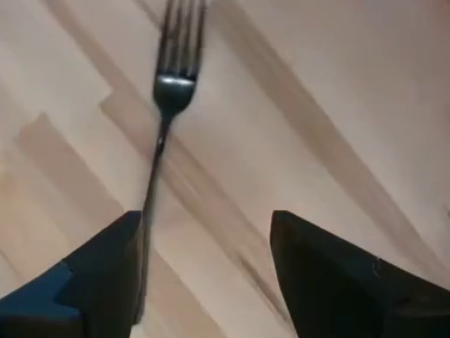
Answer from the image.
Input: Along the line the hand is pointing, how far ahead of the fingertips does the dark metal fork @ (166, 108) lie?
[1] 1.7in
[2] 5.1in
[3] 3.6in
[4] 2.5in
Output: 2
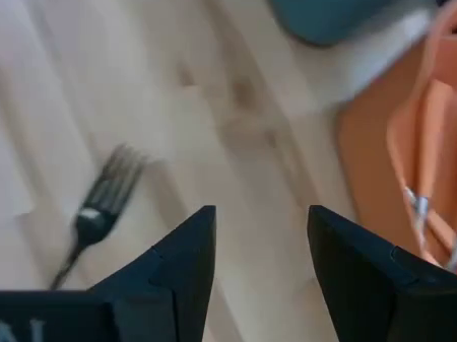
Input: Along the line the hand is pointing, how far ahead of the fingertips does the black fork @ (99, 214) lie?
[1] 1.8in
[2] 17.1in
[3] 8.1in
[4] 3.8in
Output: 4
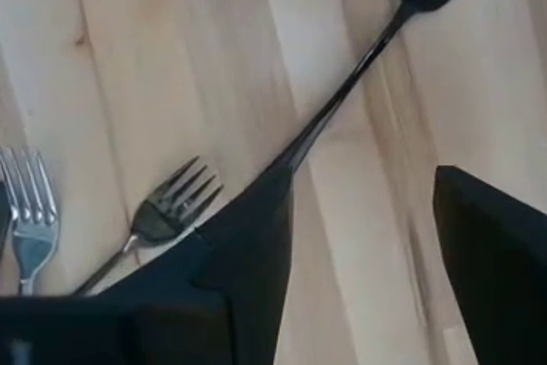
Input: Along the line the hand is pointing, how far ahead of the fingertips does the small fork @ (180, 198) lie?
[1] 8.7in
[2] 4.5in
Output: 2
